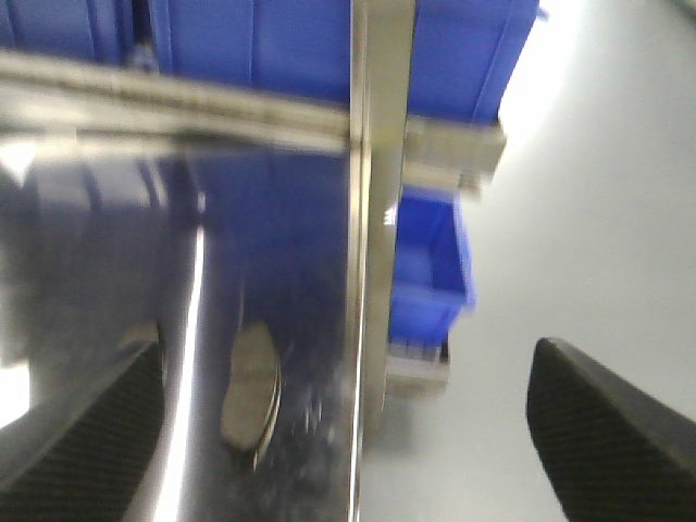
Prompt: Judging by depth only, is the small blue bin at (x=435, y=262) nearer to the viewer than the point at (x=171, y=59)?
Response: No.

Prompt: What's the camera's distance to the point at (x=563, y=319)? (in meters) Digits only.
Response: 1.514

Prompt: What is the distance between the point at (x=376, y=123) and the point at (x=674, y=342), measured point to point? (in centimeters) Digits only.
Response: 127.4

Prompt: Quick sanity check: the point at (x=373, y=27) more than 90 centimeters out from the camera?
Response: No.

